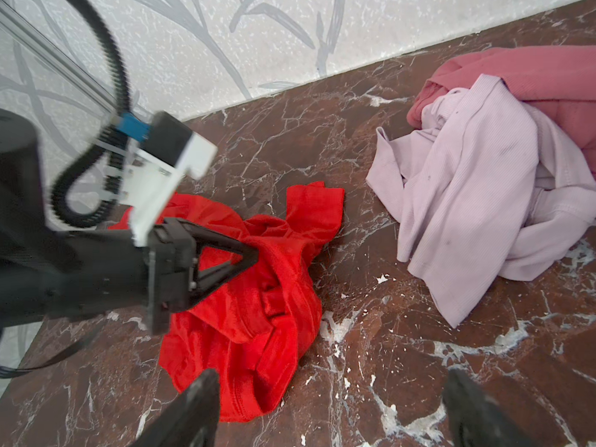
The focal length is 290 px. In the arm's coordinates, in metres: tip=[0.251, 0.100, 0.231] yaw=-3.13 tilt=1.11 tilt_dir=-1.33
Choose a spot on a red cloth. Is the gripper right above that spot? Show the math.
Red cloth: at (587, 86)
Where the gripper would land: (426, 408)
Gap right in the picture ≈ 0.190 m
Gap up in the picture ≈ 0.215 m
Picture right, in the arm's axes = (cos(yaw), sin(yaw)) = (cos(-3.13), sin(-3.13)) = (-1.000, -0.012)
Picture up, in the arm's axes = (-sin(yaw), cos(yaw)) = (0.012, -1.000)
Move = gap right × picture right + gap up × picture up = 0.190 × (-1.000, -0.012) + 0.215 × (0.012, -1.000) = (-0.187, -0.217) m
Goal = tip + move = (0.251, 0.100) + (-0.187, -0.217) = (0.064, -0.117) m
Length of the move = √((-0.187)² + (-0.217)²) = 0.286 m
Lined up (within 0.02 m)? 0.286 ≥ 0.02, so no
